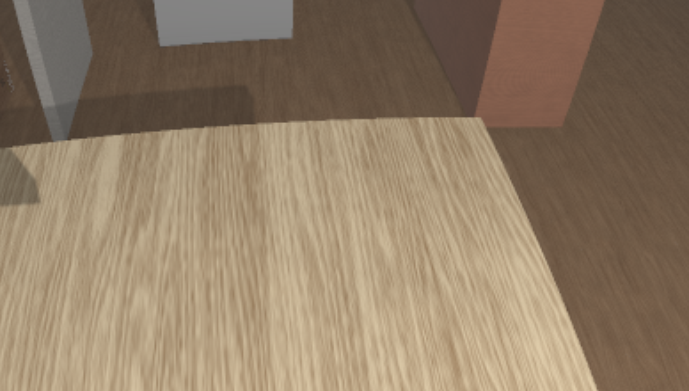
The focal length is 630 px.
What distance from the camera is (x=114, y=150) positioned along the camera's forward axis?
0.632 m

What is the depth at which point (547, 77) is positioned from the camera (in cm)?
163.0

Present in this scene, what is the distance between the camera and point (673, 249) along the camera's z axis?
57.00 inches

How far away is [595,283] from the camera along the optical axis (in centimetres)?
134.9

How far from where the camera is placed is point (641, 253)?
1429mm

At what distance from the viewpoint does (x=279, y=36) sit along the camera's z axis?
200.2 cm

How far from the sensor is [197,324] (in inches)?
19.04
